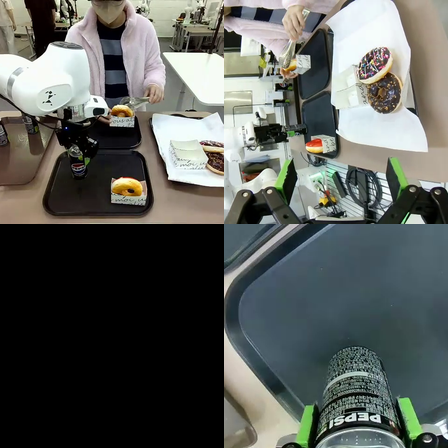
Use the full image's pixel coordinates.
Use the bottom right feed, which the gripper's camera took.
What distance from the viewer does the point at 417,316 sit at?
23.2 centimetres

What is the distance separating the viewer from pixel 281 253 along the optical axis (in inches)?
8.73

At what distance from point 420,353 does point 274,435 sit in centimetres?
22.2

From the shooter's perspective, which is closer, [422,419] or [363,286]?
[363,286]

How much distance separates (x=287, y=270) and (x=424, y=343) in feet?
0.521

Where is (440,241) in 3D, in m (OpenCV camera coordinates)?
(0.101, -0.093, 0.204)

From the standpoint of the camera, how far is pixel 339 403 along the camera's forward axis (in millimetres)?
132

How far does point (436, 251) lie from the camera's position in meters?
0.208

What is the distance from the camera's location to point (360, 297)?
9.07 inches

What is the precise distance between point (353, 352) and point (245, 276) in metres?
0.137

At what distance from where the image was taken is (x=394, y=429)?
112 millimetres

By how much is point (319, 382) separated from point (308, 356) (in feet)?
0.111

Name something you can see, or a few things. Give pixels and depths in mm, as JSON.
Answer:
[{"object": "Pepsi can", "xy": [355, 386], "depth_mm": 145}]

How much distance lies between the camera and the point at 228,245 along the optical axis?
8.73 inches

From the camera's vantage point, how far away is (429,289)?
0.221m

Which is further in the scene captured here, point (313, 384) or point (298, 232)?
point (313, 384)

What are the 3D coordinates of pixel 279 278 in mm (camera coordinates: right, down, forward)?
(-57, -58, 231)

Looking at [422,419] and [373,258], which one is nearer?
[373,258]
